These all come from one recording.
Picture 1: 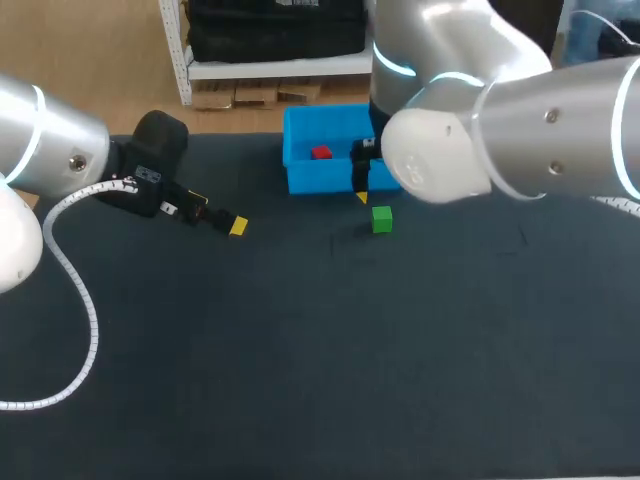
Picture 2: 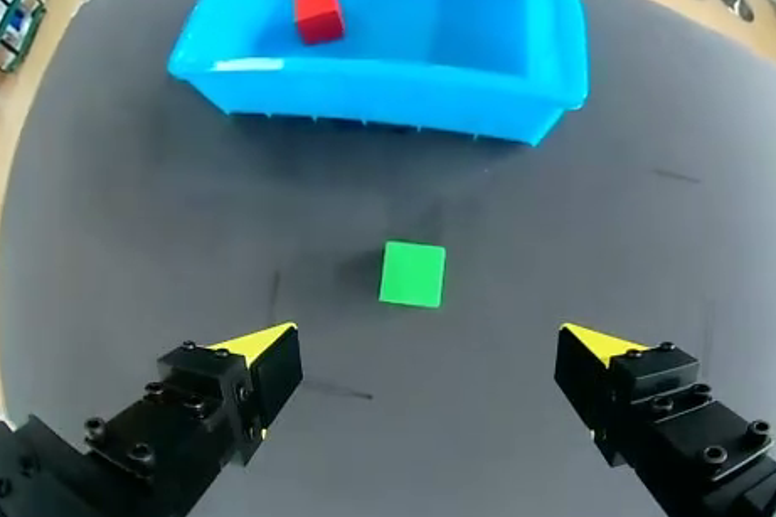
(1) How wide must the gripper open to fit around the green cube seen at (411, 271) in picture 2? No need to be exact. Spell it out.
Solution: Three centimetres
